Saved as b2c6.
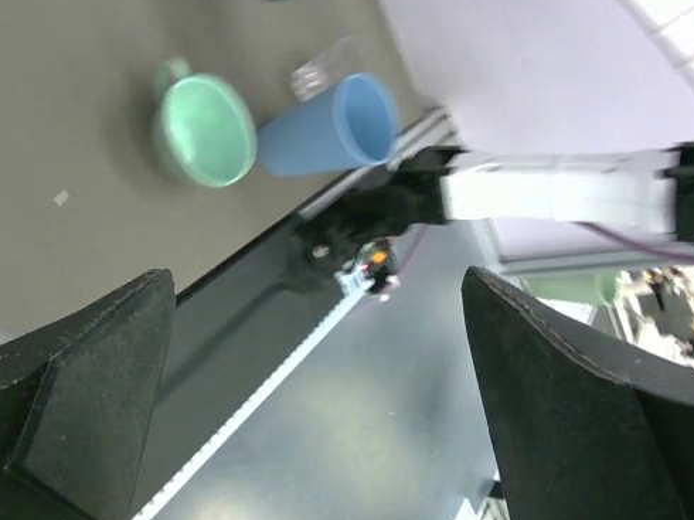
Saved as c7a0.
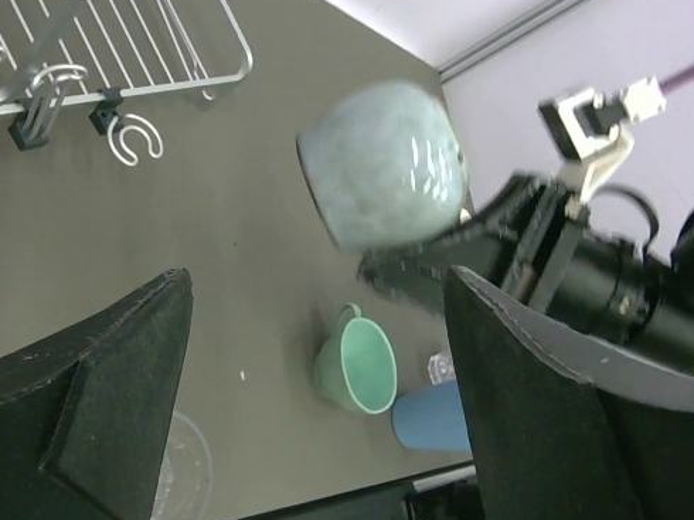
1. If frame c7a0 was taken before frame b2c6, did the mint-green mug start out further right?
yes
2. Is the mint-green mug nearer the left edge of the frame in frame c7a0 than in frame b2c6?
no
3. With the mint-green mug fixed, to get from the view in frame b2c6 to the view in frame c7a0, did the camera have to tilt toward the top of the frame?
yes
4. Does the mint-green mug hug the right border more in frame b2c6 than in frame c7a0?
no
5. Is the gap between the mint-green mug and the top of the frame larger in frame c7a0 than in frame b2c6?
yes
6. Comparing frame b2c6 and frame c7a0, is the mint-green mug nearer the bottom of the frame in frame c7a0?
yes
